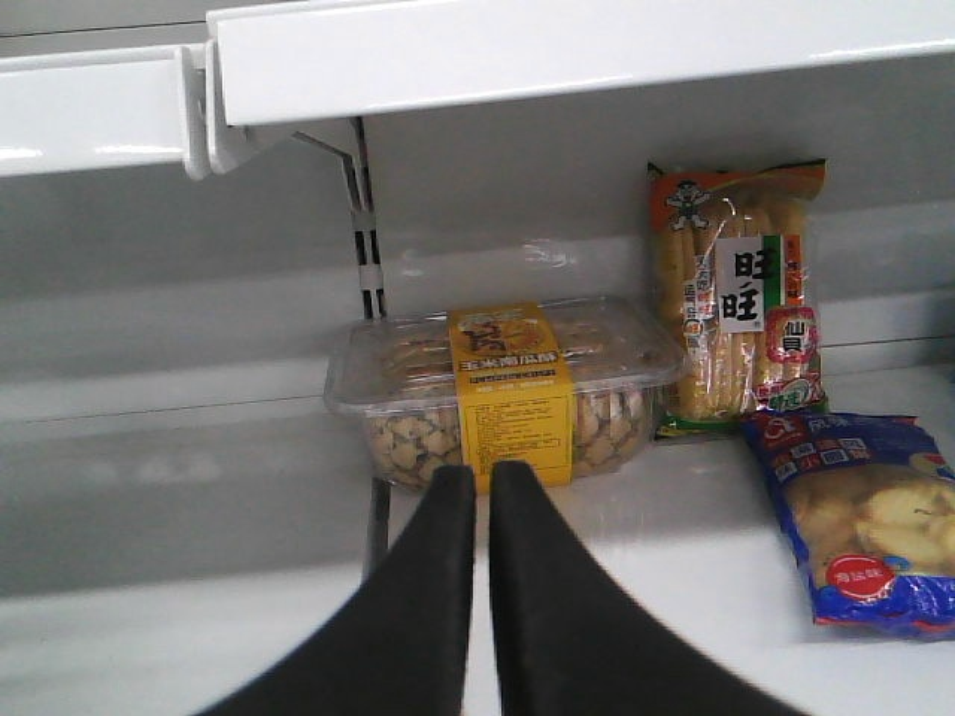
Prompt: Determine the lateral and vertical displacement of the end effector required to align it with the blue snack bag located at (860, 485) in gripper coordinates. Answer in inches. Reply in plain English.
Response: To center the blue snack bag located at (860, 485) on the tool axis, the gripper moves 8.8in to the right and 6.5in down.

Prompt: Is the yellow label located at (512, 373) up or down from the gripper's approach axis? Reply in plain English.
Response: In gripper coordinates, pointing straight at the yellow label located at (512, 373) requires the gripper to move down.

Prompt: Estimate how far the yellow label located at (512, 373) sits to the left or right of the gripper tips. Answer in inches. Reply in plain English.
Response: The lateral shift required before the jaws line up with the yellow label located at (512, 373) is 1.0in to the right.

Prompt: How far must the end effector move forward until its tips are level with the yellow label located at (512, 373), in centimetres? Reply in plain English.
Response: The fingertips would draw even with the yellow label located at (512, 373) after a forward move of 33.1cm.

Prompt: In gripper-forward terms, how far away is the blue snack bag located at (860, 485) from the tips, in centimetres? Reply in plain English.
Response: Projected onto the approach axis, the distance from the fingertips to the blue snack bag located at (860, 485) comes to 26.6cm.

